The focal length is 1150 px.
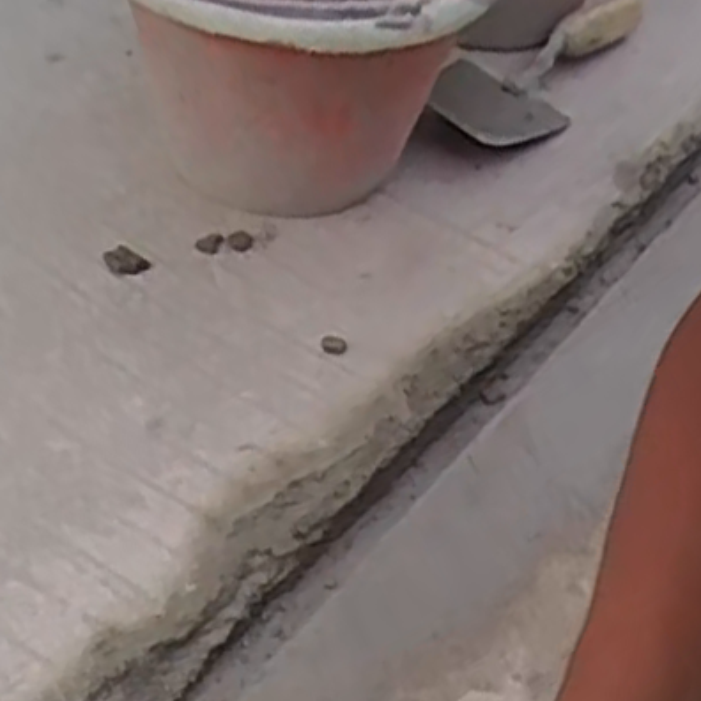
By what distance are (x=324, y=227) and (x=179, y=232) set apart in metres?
0.095

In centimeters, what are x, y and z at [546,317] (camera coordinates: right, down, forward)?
(12.6, -2.1, 74.0)

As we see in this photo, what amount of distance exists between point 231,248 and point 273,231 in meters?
0.032

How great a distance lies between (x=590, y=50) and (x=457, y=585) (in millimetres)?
533

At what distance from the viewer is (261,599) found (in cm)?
55.2

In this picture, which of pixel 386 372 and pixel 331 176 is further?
pixel 331 176

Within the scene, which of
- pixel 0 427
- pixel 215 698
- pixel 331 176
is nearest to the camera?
pixel 215 698

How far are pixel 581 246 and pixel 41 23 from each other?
40.1 centimetres

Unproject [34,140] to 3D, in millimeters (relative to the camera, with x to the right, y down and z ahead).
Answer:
(-200, -133, 741)

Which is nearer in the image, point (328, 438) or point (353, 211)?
point (328, 438)

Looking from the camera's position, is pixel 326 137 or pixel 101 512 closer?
pixel 101 512

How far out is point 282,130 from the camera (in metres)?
0.691

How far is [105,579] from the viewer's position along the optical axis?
20.74 inches

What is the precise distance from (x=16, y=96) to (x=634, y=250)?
0.445 metres

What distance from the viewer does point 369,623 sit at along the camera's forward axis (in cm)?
51.9

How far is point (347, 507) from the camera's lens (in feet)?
1.951

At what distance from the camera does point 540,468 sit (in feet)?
1.961

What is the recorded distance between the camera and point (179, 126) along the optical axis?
2.367 ft

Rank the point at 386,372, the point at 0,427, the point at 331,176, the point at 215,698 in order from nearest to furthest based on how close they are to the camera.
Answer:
the point at 215,698 < the point at 0,427 < the point at 386,372 < the point at 331,176

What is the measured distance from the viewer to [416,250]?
747 millimetres

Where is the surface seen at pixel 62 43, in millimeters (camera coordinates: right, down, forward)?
(-207, -221, 846)

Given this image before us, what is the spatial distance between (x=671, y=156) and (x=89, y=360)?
0.483 m

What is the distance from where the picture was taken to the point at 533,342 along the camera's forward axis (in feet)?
2.373
